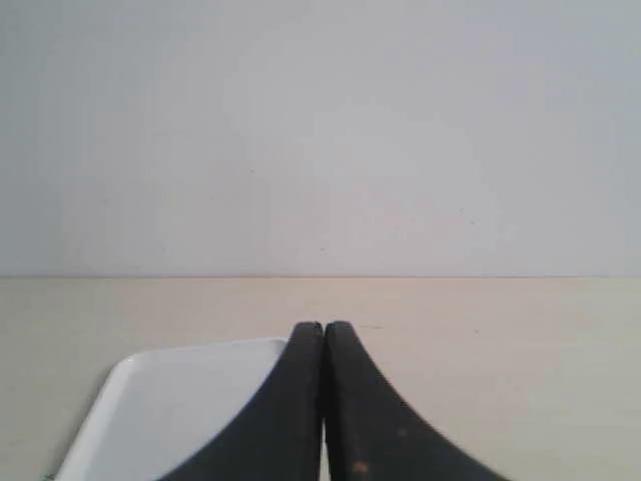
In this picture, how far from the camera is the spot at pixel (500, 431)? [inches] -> around 17 inches
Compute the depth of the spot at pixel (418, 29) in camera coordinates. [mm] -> around 597 millimeters
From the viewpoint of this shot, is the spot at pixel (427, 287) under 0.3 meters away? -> no
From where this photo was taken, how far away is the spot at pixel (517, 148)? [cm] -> around 64 centimeters
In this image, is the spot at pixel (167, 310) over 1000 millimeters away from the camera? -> no
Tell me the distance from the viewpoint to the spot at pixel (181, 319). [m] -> around 0.65 meters
